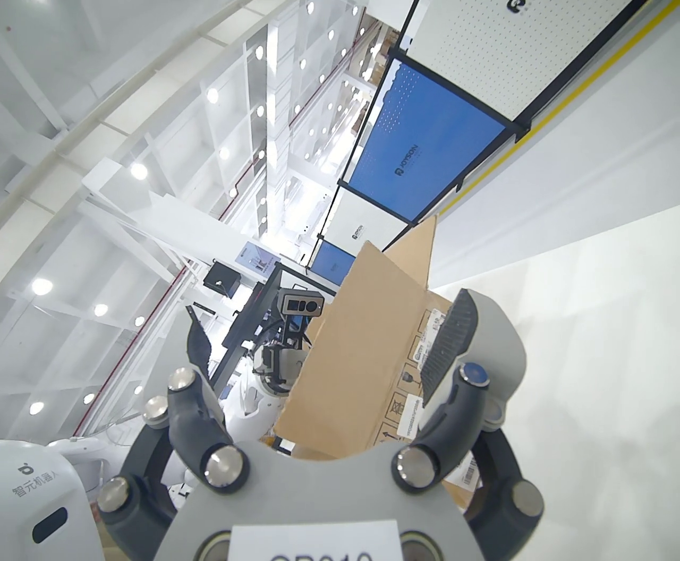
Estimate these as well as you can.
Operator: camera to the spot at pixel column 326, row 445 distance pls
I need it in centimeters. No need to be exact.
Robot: 27 cm from the camera.
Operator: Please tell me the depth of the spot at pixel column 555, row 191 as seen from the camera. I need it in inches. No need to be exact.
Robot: It's about 50 in away.
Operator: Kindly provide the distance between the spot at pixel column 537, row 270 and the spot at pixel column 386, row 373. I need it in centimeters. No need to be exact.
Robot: ~28 cm
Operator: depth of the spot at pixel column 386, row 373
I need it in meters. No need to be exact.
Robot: Roughly 0.31 m.
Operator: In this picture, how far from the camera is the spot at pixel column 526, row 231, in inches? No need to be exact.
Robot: Maybe 52 in.
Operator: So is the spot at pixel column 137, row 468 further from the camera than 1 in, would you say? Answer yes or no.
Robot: Yes
